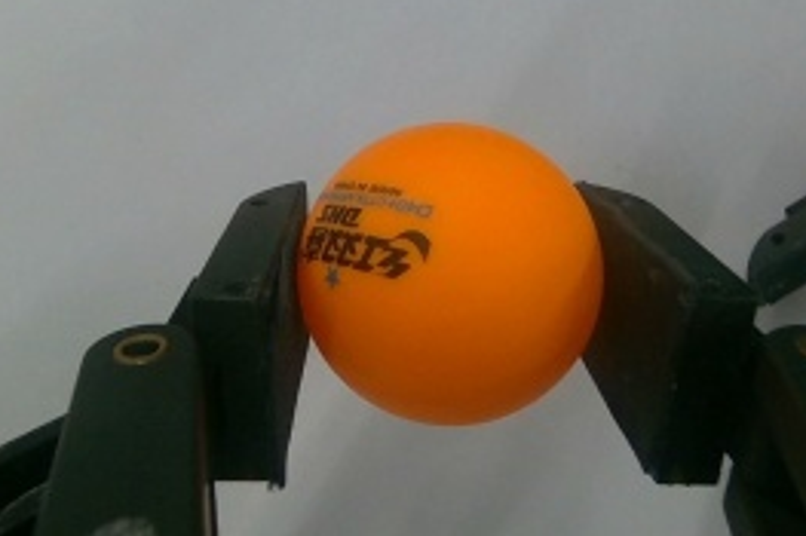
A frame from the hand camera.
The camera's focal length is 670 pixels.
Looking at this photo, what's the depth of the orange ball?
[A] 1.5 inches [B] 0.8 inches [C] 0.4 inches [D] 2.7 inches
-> D
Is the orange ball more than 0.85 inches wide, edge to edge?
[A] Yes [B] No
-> A
